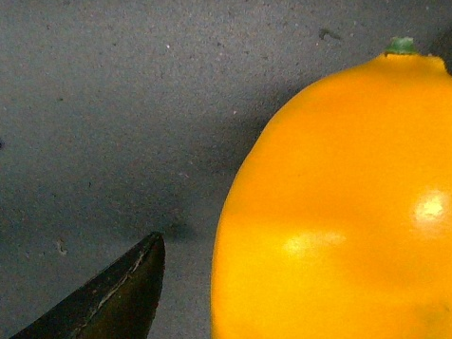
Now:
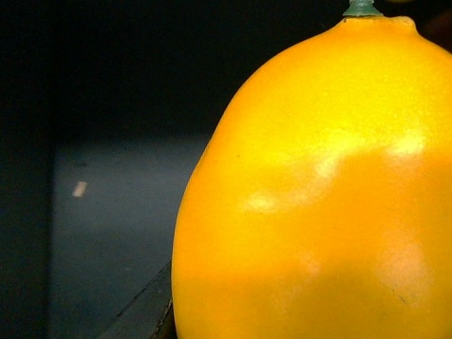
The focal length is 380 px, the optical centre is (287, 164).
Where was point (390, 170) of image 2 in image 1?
moved
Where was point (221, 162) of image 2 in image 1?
moved
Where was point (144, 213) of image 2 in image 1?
out of view
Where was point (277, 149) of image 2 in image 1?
moved
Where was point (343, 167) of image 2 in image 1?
moved
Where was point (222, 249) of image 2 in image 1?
moved
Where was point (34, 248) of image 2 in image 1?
out of view
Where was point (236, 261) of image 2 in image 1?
moved
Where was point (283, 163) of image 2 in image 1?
moved
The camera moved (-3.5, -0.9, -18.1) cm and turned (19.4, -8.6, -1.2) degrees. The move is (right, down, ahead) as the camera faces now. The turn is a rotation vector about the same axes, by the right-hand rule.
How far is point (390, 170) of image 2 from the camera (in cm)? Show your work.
Match in image 1: it moved, so can't triangulate
Depth by eye ≈ 6.1 cm
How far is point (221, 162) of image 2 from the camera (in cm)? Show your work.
Match in image 1: it moved, so can't triangulate
Depth by eye ≈ 6.8 cm
